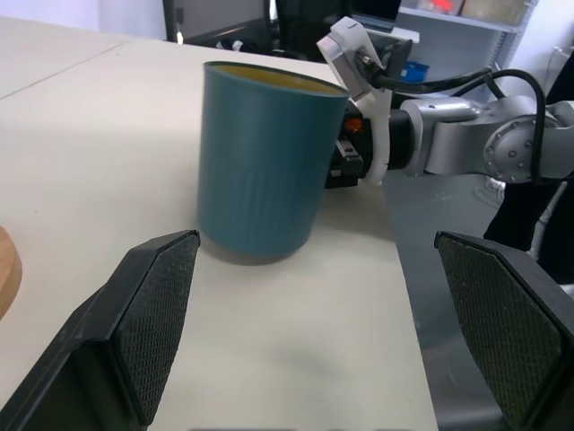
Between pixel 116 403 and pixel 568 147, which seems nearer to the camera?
pixel 116 403

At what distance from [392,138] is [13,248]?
249 mm

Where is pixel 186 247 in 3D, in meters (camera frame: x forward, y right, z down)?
(0.092, -0.026, 0.008)

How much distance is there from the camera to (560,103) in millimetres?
266

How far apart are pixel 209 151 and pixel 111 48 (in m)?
0.510

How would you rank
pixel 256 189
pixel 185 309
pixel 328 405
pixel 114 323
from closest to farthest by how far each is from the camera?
pixel 114 323 < pixel 185 309 < pixel 328 405 < pixel 256 189

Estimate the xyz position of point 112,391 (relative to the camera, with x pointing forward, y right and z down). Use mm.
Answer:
(60, -30, 30)

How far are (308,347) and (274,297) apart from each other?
34 millimetres

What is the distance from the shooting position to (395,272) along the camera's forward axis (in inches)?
8.98

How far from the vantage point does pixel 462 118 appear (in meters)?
0.268

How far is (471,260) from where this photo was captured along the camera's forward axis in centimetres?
8.4

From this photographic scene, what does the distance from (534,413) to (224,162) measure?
0.156 meters

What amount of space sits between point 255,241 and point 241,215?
1.8 cm

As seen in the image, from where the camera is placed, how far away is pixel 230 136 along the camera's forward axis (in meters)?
0.174

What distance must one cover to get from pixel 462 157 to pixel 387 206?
0.068m

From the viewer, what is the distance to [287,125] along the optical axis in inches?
6.65

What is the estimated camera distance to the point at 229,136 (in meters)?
0.174

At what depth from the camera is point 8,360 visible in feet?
0.503

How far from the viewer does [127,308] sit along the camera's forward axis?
0.062 m

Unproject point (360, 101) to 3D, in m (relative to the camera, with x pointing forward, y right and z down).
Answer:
(0.257, 0.053, -0.084)

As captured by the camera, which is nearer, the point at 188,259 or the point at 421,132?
the point at 188,259

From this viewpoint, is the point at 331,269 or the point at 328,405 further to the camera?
the point at 331,269

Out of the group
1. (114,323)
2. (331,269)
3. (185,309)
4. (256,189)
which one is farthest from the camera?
(331,269)
